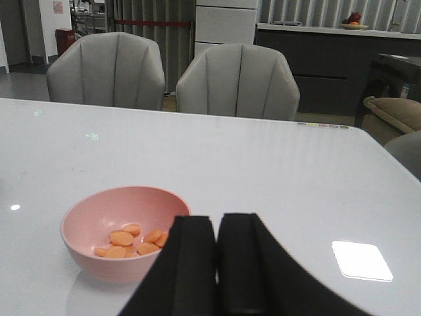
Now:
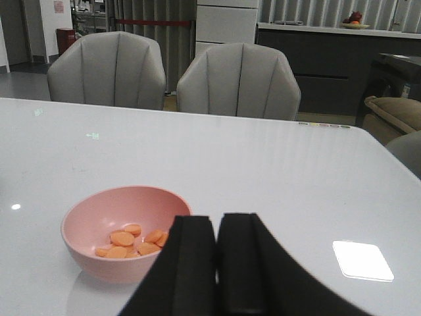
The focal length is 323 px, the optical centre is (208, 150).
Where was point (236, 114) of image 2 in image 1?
[235, 114]
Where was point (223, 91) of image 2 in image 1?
[222, 92]
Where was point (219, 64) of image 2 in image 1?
[218, 65]
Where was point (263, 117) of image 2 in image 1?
[262, 117]
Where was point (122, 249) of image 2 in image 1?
[121, 249]
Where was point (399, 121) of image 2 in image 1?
[398, 121]
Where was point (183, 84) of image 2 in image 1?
[183, 84]
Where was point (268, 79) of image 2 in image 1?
[267, 79]
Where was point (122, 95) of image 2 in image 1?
[122, 96]
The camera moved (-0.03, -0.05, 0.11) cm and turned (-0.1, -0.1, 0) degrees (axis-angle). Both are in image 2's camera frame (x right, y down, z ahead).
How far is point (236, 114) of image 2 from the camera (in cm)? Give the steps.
Same point in image 1: (235, 114)
Lens distortion: small
Without the rotation = (235, 114) rotated by (0.1, 0.1, 0) degrees = (236, 113)
Disparity in y = 113 - 114 = -1 px, too small to triangulate
Estimated depth ≈ 134.4 cm
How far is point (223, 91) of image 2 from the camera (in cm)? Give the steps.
Same point in image 1: (222, 92)
Lens distortion: small
Without the rotation = (222, 92) rotated by (0.1, 0.1, 0) degrees = (223, 91)
Disparity in x = 223 - 223 = 0 px, too small to triangulate
Estimated depth ≈ 131.9 cm
